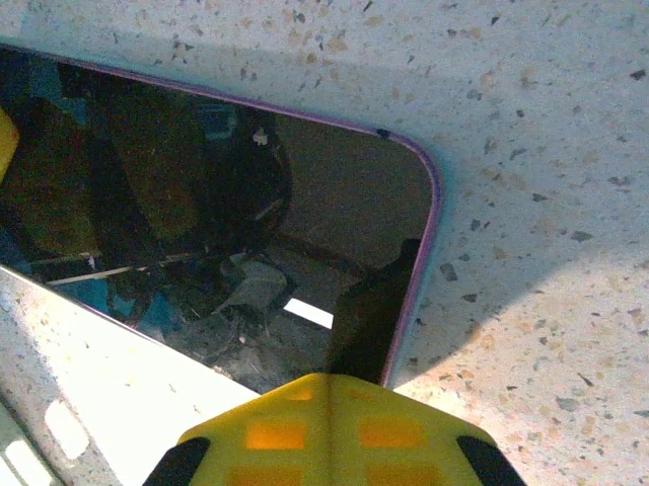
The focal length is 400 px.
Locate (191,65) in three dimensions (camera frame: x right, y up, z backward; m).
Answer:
(-0.036, 0.048, -0.105)

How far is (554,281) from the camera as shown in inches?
3.39

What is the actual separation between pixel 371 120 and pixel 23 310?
148 millimetres

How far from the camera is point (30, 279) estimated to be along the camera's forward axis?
0.142 m

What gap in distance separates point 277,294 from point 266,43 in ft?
0.207

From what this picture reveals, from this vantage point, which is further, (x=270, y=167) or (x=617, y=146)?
(x=270, y=167)

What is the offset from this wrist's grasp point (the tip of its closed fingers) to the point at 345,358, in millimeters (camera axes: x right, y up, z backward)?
(3, 7, -7)

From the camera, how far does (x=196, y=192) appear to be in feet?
0.351

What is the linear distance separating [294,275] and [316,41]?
0.186 ft

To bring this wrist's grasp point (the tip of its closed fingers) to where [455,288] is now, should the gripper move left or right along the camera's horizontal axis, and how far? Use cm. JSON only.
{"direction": "right", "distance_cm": 2.9}

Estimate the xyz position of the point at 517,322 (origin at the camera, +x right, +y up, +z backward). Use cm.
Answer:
(4.4, -1.7, -9.0)

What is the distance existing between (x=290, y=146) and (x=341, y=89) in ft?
0.058

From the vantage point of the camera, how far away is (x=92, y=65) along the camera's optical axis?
114mm

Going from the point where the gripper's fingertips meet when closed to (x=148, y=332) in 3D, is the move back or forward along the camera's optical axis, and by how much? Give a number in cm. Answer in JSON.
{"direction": "forward", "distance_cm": 3.5}

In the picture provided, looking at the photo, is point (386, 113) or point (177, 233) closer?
point (386, 113)

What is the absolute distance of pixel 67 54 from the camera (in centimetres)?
11.8

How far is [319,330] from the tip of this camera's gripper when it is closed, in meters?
0.016

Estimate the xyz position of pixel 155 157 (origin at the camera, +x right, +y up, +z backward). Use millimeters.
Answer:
(-47, 25, -109)

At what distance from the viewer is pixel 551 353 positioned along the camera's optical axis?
0.089 m

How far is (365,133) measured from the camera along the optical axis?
89mm

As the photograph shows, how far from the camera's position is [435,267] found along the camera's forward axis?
0.094 m

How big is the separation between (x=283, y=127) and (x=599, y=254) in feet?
0.245

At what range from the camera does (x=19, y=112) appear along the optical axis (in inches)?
4.76
